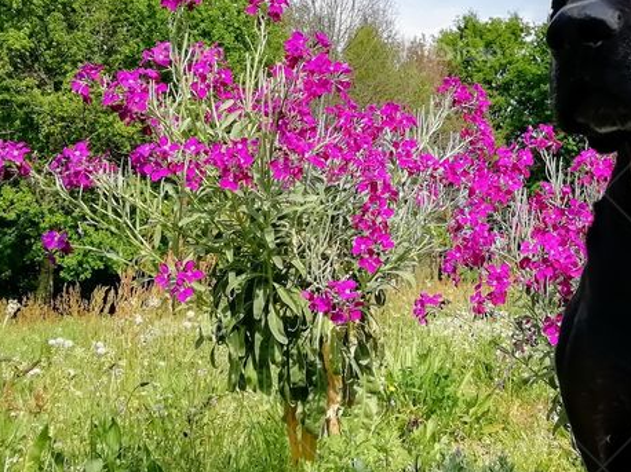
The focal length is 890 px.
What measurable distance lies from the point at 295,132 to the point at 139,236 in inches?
34.2

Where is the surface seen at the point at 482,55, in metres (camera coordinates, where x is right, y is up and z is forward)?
(5.60, 6.06, 29.00)

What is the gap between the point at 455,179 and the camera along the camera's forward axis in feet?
14.9

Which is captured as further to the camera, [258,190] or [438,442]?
[438,442]

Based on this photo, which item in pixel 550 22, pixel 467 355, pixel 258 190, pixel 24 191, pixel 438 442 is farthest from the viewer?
pixel 24 191

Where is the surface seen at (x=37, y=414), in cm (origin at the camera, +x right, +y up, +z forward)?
(-134, -86, 470)

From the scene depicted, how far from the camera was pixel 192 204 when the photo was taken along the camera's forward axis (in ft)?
13.5

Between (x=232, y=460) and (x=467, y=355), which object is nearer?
(x=232, y=460)

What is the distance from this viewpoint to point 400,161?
4.40m

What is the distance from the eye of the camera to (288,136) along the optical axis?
409cm

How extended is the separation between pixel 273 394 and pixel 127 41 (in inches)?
722

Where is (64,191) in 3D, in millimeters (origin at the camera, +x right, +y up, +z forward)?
(-1174, 221, 4401)

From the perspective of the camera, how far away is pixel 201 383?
223 inches

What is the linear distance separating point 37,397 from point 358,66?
19091 millimetres

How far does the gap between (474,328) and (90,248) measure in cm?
307

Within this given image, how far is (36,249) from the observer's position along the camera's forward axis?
71.0 ft

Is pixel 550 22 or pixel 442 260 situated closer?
pixel 550 22

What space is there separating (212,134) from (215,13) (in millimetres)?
20005

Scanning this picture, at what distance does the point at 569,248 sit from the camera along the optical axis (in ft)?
14.1

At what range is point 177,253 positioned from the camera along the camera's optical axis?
420 centimetres

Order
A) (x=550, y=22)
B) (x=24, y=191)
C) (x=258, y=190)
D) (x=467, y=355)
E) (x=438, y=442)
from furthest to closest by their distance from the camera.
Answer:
(x=24, y=191)
(x=467, y=355)
(x=438, y=442)
(x=258, y=190)
(x=550, y=22)

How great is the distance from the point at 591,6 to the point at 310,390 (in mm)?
3086

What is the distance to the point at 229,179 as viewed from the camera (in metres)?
3.89
